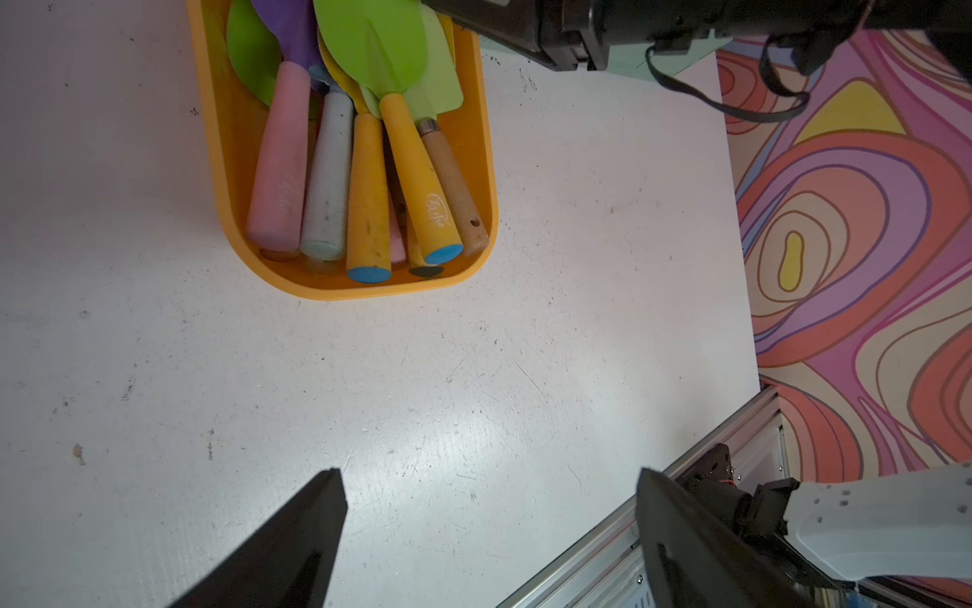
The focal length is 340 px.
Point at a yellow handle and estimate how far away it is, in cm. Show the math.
Location: (437, 233)
Endpoints: (388, 94), (446, 261)
Size in the image = √((446 - 388)² + (261 - 94)²) = 177 px
Physical size ≈ 10.9 cm
Distance = focal length · physical size / size in the image = 340 · 10.9 / 177 = 20.9 cm
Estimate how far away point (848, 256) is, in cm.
51.1
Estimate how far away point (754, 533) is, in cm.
35.2
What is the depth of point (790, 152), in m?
0.548
